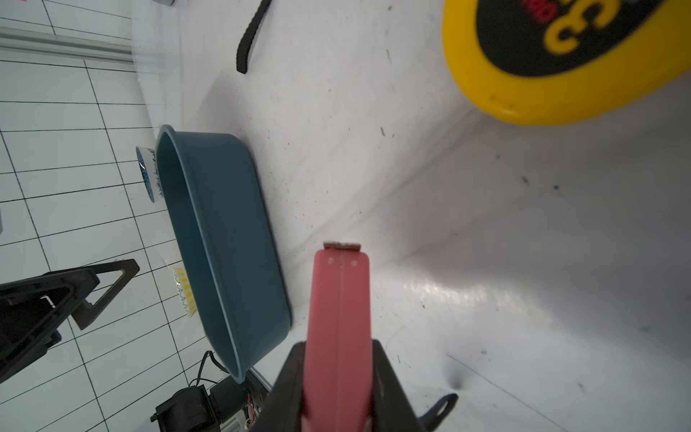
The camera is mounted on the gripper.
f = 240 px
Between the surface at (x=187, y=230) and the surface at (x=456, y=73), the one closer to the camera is the surface at (x=456, y=73).
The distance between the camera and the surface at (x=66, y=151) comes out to 580 mm.
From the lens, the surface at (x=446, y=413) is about 129 mm away.
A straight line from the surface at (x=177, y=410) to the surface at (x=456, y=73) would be 535 mm long.
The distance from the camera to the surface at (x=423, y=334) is 139 mm.
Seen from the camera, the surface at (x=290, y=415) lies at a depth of 60 mm.
